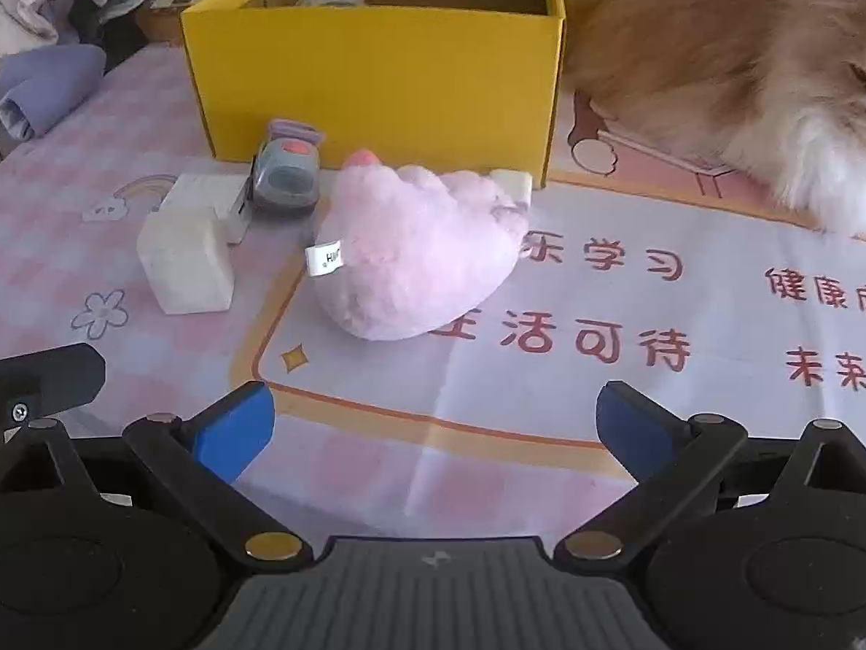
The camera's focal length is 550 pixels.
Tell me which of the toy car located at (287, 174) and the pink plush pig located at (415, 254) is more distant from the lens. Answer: toy car
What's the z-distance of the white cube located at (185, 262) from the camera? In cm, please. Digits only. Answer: 24.7
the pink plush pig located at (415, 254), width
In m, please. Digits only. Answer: 0.093
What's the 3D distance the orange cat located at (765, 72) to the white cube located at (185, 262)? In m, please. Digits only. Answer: 0.394
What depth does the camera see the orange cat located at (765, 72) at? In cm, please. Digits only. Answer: 32.5
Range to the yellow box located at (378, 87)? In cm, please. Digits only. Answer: 31.2
